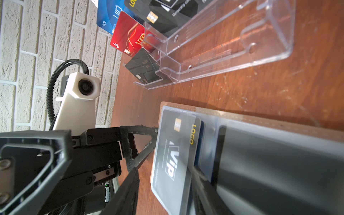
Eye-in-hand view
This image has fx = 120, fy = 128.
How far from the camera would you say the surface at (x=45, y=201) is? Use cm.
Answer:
around 10.4 cm
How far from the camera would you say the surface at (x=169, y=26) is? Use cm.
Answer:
around 12.2 cm
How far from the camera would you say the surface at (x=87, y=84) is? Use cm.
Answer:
around 16.7 cm
